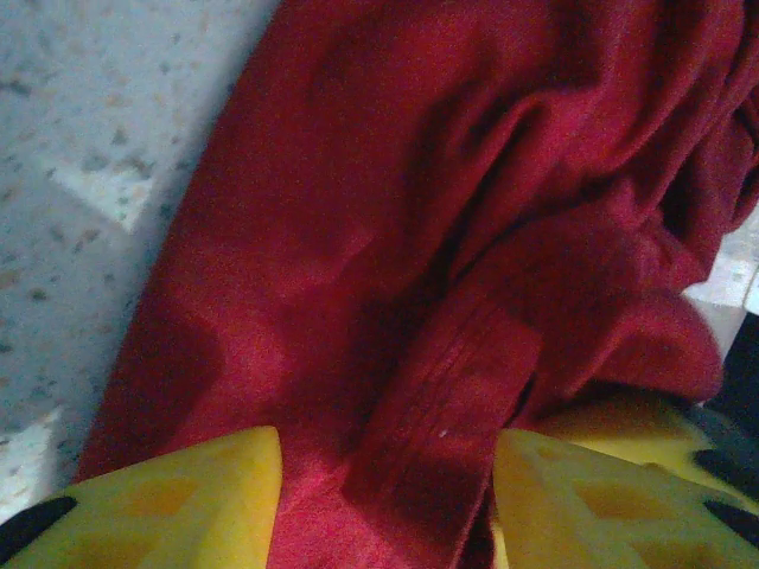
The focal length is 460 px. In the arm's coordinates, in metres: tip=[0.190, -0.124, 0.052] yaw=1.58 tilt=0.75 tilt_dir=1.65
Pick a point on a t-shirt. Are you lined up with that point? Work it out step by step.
T-shirt: pixel (451, 392)
Where the gripper would land if lowered straight down: (305, 387)
Gap right in the picture ≈ 0.027 m
Gap up in the picture ≈ -0.002 m
Picture right, in the arm's axes = (cos(yaw), sin(yaw)) = (cos(1.58), sin(1.58)) = (-0.009, 1.000)
Picture up, in the arm's axes = (-sin(yaw), cos(yaw)) = (-1.000, -0.009)
Move = gap right * picture right + gap up * picture up = 0.027 * (-0.009, 1.000) + (-0.002) * (-1.000, -0.009) = (0.002, 0.027) m
Target = tip + move = (0.190, -0.124) + (0.002, 0.027) = (0.192, -0.097) m
Length of the move = sqrt(0.002^2 + 0.027^2) = 0.027 m
Lined up (within 0.02 m)? 0.027 >= 0.02, so no
